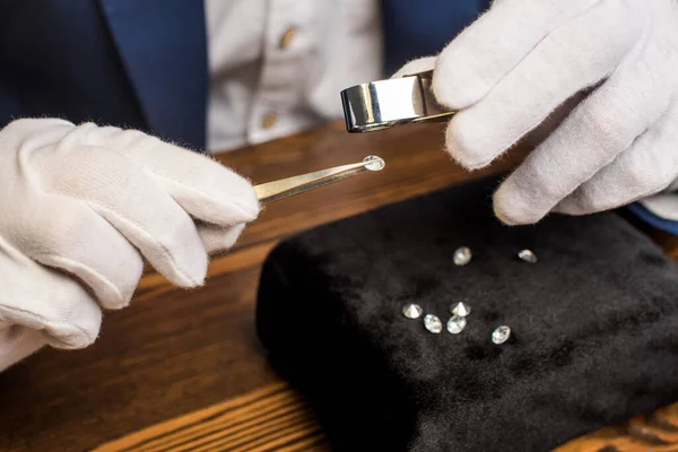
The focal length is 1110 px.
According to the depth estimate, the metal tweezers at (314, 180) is 40 cm from the camera.
